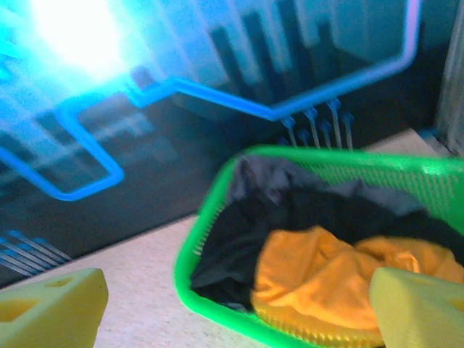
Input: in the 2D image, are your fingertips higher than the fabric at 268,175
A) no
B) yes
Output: A) no
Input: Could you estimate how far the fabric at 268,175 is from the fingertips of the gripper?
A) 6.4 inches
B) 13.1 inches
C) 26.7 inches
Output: B) 13.1 inches
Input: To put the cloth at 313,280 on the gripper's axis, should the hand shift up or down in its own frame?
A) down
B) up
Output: A) down
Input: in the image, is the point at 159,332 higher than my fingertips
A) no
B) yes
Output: A) no
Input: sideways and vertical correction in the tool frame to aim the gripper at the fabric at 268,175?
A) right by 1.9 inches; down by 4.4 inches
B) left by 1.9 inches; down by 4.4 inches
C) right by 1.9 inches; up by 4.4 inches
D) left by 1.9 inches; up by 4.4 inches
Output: A) right by 1.9 inches; down by 4.4 inches
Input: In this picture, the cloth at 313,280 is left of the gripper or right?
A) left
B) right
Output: B) right
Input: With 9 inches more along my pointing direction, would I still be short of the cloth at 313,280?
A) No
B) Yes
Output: A) No
